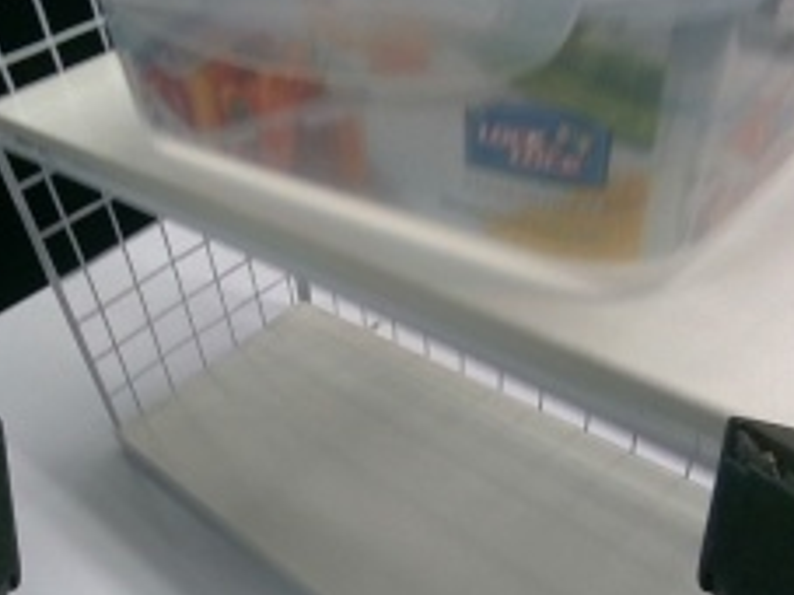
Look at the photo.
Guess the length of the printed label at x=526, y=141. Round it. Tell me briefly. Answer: About 3 centimetres.
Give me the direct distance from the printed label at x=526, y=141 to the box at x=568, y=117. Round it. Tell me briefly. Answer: About 1 centimetre apart.
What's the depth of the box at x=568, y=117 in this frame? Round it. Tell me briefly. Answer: 14 centimetres or so.
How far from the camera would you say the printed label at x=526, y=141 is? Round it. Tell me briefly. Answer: Depth: 15 centimetres.
